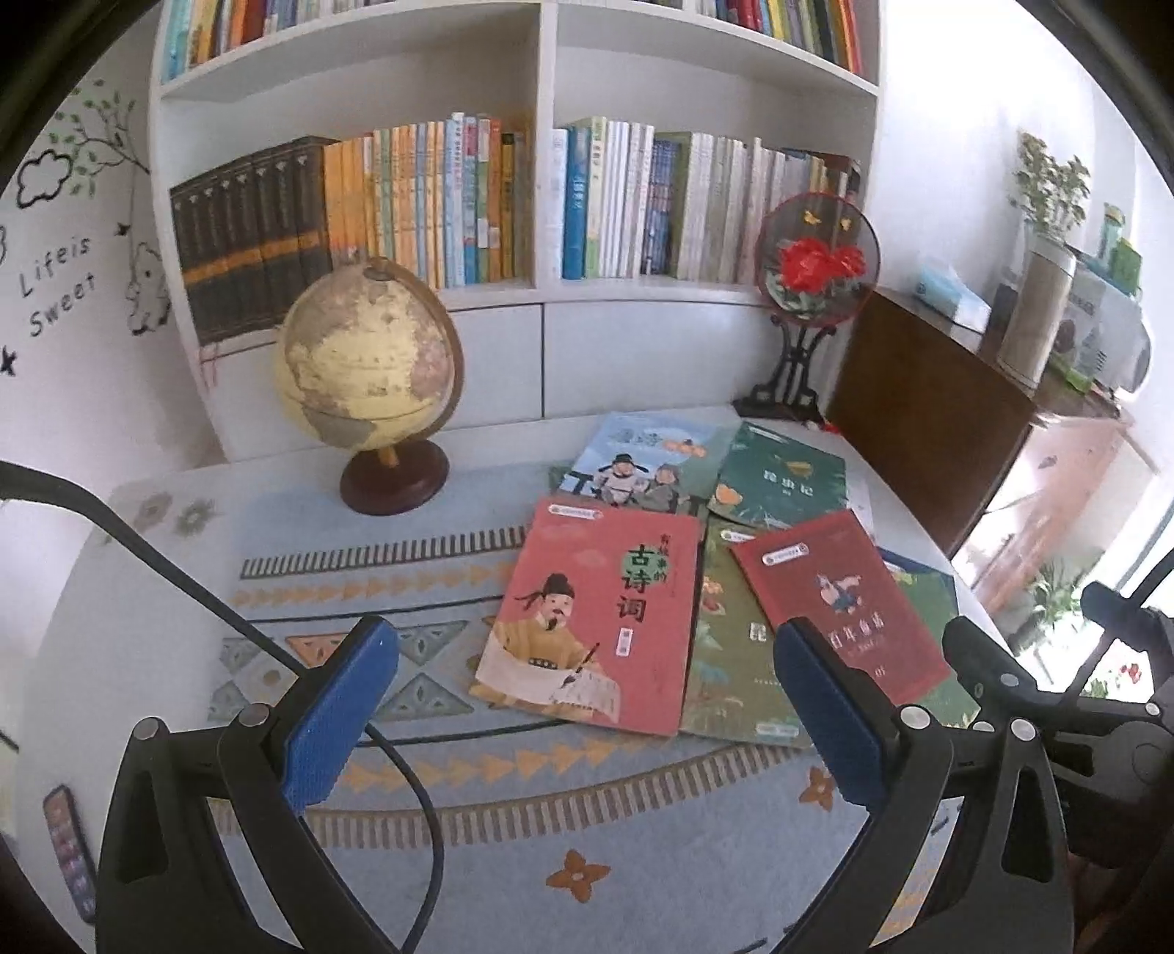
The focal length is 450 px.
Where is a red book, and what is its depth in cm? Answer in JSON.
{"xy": [593, 627], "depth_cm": 36.7}
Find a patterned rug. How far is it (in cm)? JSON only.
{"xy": [585, 839], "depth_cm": 24.4}
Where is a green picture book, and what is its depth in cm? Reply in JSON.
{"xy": [776, 481], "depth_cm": 51.2}
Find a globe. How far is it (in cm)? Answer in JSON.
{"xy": [368, 362], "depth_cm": 33.6}
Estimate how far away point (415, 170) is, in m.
0.408
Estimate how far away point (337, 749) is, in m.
0.072
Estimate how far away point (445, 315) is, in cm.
37.8
